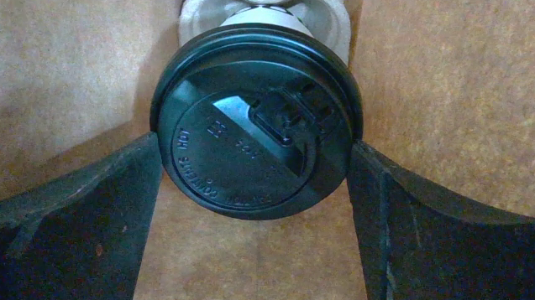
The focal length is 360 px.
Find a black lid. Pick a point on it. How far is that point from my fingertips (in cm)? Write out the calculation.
Where the fingertips would meet: pixel (253, 143), depth ≈ 14.9 cm
Black lid: pixel (257, 116), depth ≈ 13.3 cm
Forward = object depth - fingertip depth = 13.3 - 14.9 = -1.6 cm
Right of the fingertips ≈ 0.2 cm
Down from the fingertips ≈ -1.2 cm
Straight-line distance = √(forward² + right² + down²) = √((-1.6)² + 0.2² + (-1.2)²) = 2.0 cm
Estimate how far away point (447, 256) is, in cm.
6.2
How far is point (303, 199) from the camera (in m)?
0.150
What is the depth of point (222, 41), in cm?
13.2
